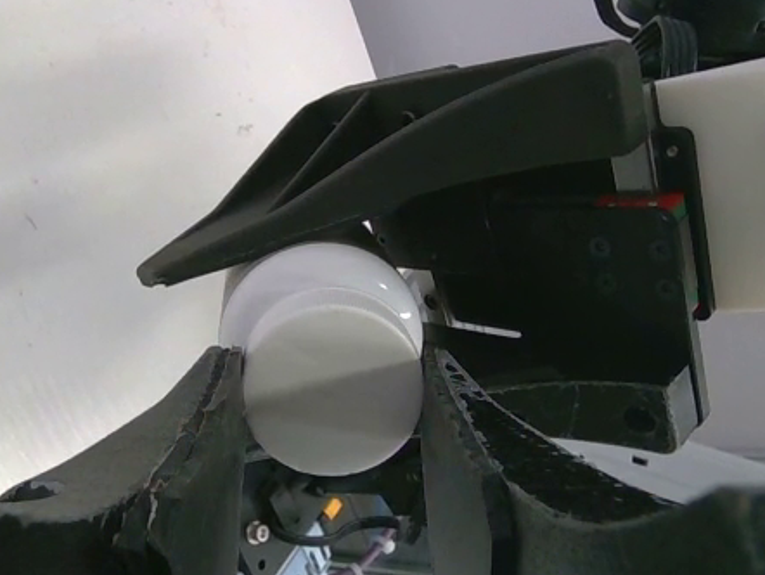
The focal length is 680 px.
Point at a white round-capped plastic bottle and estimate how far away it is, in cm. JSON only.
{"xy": [324, 319], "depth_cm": 13.7}
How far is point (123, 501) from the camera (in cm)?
6.5
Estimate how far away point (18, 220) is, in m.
0.310
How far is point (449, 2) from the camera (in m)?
0.601
